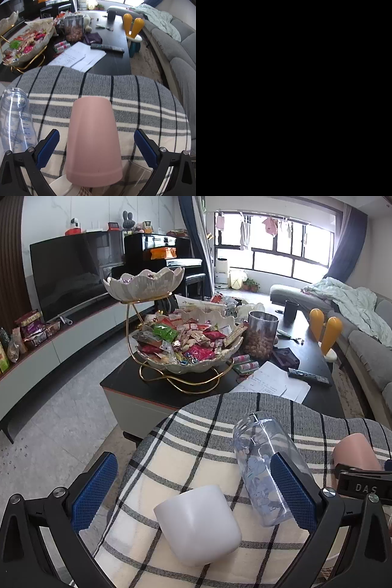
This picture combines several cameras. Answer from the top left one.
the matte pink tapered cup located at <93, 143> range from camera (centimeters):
9
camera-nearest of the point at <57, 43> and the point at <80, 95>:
point at <80, 95>
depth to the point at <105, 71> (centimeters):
33
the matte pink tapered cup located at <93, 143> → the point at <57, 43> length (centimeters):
50
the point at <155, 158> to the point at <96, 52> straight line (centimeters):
41
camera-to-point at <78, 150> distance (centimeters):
8
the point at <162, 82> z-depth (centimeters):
90
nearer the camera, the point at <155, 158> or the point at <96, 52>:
point at <155, 158>
